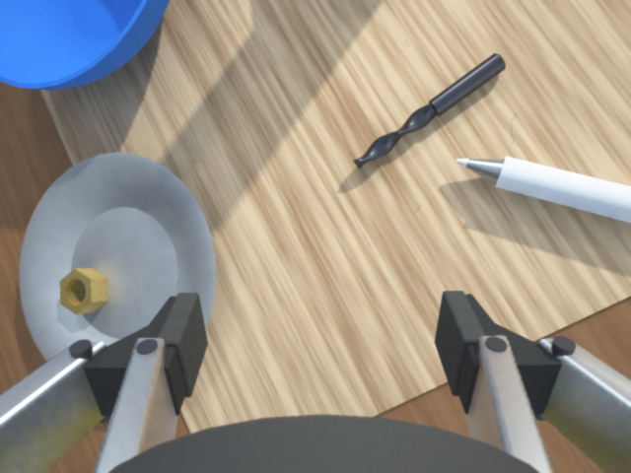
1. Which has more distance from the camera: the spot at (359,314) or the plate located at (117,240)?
The plate located at (117,240)
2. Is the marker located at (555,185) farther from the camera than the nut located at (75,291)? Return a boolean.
False
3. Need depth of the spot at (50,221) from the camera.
0.29 m
